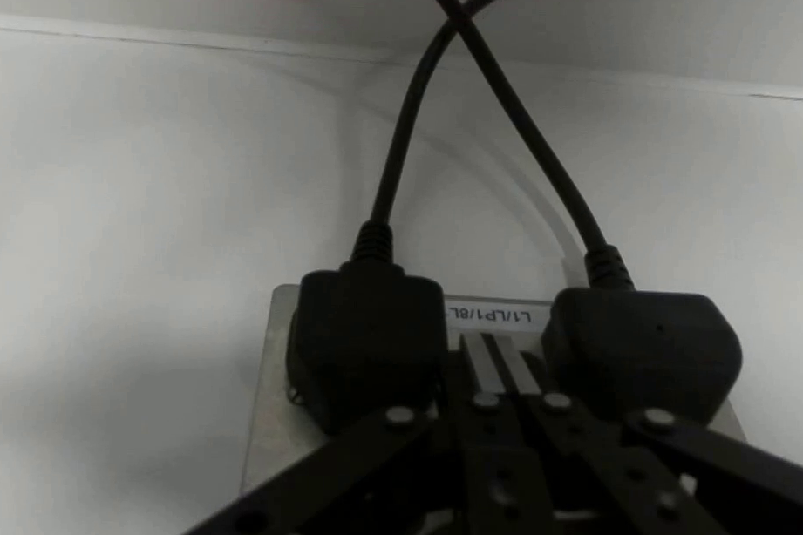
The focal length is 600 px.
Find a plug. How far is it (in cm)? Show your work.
Position in the image: (368, 330)
Edges: (308, 273), (424, 408)
Size in the image = √((424 − 308)² + (408 − 273)²) = 178 px
Physical size ≈ 5.2 cm
Distance from the camera = focal length × physical size ÷ size in the image = 600 × 5.2 ÷ 178 = 17.5 cm
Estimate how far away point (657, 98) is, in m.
0.31
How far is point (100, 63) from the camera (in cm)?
28.7
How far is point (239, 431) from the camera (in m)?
0.17
